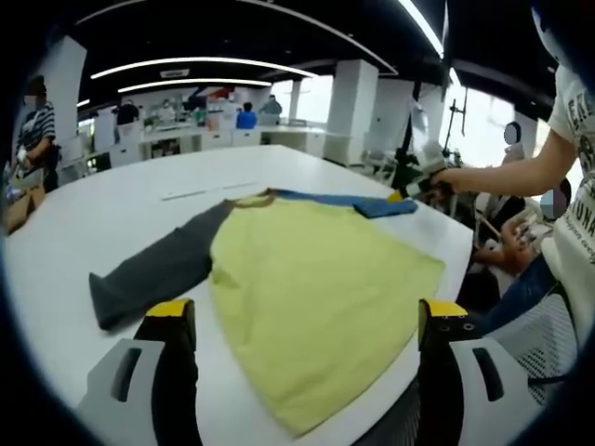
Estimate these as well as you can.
In the comparison between point x=382, y=146 and the yellow-bodied shirt at x=311, y=283, the closer to the camera is the yellow-bodied shirt at x=311, y=283.
Point x=409, y=264 lies at roughly 313 mm from the camera.
Seen from the camera, point x=226, y=346 lies at a depth of 160 mm.
